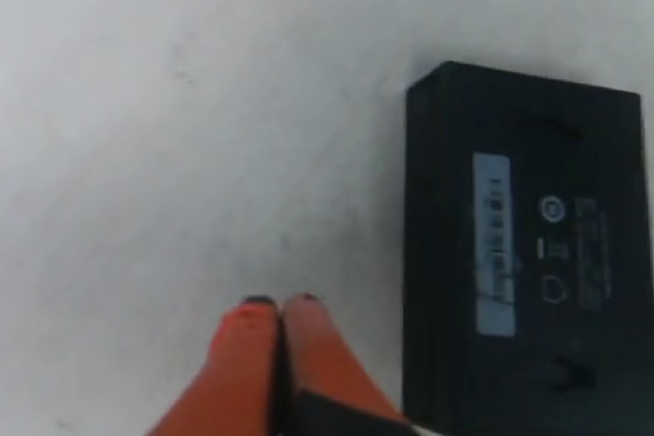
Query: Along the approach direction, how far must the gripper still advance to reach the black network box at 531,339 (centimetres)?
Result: 2.0 cm.
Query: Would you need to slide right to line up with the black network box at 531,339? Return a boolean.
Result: True
